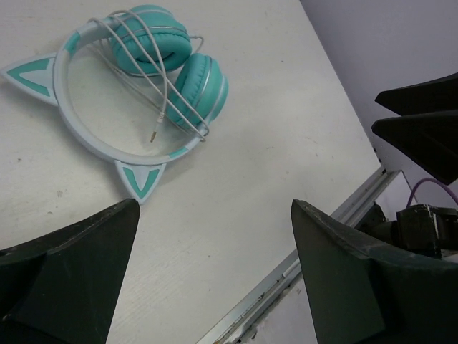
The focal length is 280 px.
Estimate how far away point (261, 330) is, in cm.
35.1
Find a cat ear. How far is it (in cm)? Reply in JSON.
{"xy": [31, 74], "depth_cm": 25.5}
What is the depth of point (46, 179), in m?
0.26
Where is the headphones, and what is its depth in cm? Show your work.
Pixel: (148, 44)
Edges: (74, 135), (179, 23)
Apparent size = √((179 - 74)² + (135 - 23)²) = 154 px
Physical size ≈ 16.6 cm
Depth = focal length × physical size / apparent size = 280 × 16.6 / 154 = 30.2 cm
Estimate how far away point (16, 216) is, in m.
0.24
